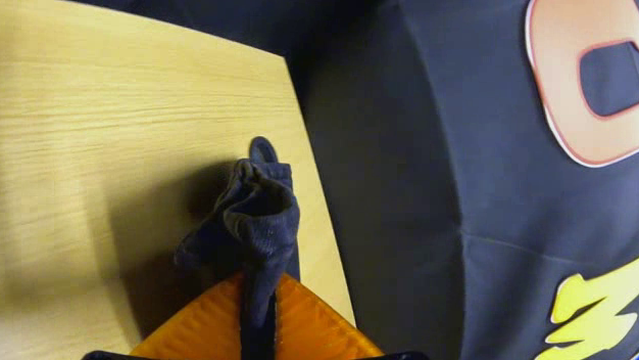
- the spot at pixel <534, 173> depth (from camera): 0.374 metres.
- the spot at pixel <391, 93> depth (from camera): 0.402 metres.
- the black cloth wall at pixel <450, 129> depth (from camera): 0.389 metres.
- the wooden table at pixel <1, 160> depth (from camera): 0.110 metres.
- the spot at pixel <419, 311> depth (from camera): 0.497 metres.
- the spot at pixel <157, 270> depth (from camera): 0.203 metres.
